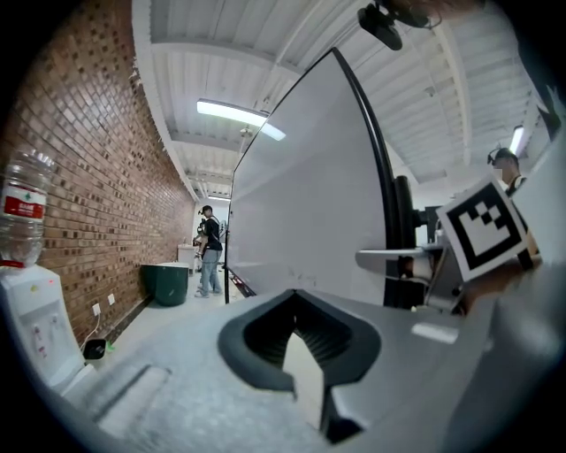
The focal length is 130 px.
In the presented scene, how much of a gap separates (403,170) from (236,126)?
129.39 inches

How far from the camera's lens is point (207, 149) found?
2073mm

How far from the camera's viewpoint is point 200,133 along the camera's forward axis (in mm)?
1647

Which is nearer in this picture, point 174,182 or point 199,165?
point 174,182

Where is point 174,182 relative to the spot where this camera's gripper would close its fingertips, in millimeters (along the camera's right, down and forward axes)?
(-2045, -813, 1828)

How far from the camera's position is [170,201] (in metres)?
1.873

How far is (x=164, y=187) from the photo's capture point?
5.228ft

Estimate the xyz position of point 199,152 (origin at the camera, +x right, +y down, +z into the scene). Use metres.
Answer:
(-1.688, -1.388, 2.115)

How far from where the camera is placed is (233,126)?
1610 millimetres

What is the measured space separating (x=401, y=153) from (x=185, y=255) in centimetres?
479.2

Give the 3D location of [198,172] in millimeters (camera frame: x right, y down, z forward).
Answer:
(-2147, -1253, 2771)

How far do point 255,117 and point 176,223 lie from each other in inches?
97.18

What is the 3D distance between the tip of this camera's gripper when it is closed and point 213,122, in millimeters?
2313

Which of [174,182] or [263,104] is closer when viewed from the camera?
[263,104]

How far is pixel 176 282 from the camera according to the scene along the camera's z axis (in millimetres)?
1255

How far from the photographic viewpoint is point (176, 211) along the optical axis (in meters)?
2.210

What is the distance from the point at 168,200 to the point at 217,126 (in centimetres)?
144.6

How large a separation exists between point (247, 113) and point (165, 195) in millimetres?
1784

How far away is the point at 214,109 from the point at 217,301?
2.392 meters

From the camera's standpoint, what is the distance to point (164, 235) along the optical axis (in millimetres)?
1725

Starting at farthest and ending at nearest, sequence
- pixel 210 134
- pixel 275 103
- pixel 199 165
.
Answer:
pixel 199 165 → pixel 210 134 → pixel 275 103

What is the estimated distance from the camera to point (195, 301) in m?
1.533

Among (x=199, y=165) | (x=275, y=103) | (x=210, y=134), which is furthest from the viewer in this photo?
(x=199, y=165)

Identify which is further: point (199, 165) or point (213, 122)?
point (199, 165)

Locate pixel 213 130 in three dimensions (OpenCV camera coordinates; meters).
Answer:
(-1.130, -1.450, 1.647)
